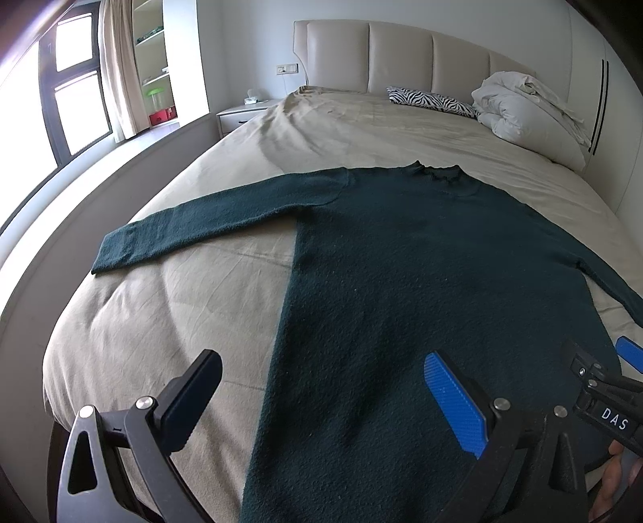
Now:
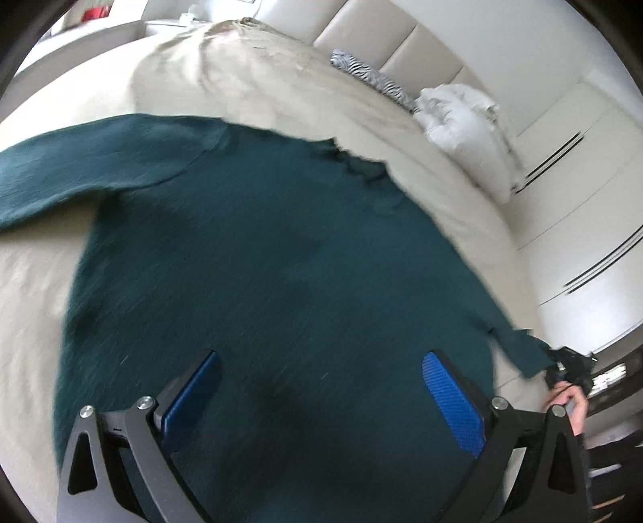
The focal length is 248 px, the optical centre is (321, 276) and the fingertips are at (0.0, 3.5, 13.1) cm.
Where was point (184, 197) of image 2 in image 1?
[344, 208]
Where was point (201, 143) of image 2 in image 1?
[338, 183]
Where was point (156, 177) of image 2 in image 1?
[324, 201]
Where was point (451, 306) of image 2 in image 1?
[535, 250]
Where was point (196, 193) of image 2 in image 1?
[350, 206]
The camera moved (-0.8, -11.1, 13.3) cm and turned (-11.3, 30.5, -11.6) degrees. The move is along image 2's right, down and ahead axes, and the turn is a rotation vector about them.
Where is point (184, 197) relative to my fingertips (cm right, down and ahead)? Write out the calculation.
Match in image 1: (344, 208)
Lens distortion: too large to triangulate
Depth by eye ≈ 17.1 cm
Right of the camera ≈ -11.1 cm
Down from the camera ≈ -6.4 cm
From the fingertips = (right, down, depth) - fingertips = (-11.1, -6.4, 17.1) - (0.0, 3.5, 13.1) = (-11.1, -9.9, 4.0) cm
Is that point where the fingertips would close? no
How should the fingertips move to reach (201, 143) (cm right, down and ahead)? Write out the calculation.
Match in image 1: (338, 183)
Lens distortion: too large to triangulate
Depth by eye ≈ 20.5 cm
Right of the camera ≈ -12.3 cm
Down from the camera ≈ -13.6 cm
From the fingertips = (right, down, depth) - fingertips = (-12.3, -13.6, 20.5) - (0.0, 3.5, 13.1) = (-12.3, -17.1, 7.4) cm
Is that point where the fingertips would close? no
